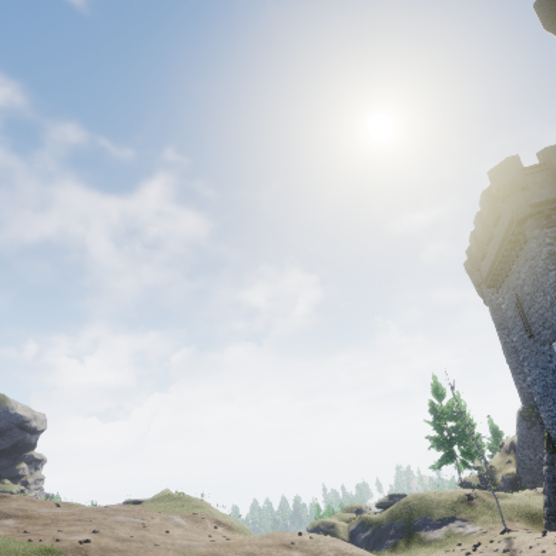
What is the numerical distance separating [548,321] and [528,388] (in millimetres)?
27300

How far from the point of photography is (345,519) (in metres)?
37.6

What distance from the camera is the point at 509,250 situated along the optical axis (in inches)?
984

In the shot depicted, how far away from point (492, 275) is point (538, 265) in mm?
7345

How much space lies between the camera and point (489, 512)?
26708mm

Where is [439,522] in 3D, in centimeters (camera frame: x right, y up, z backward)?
(1019, -1524, -2725)

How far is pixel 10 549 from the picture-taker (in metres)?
17.2

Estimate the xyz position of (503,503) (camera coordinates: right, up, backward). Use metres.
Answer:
(14.85, -14.76, -28.28)

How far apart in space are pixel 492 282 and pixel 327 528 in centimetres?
2202

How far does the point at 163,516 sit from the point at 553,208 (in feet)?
84.4

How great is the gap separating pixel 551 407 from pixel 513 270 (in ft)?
26.7

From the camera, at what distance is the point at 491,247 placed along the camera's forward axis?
1094 inches

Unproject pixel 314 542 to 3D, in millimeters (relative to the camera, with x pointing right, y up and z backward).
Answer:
(1550, -10625, -17906)

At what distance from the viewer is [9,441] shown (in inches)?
3087

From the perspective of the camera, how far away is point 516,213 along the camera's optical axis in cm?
2226

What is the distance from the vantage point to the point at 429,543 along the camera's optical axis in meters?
26.1

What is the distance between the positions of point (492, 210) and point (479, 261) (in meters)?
6.41

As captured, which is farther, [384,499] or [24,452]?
[24,452]

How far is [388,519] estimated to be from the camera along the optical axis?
31.3 m
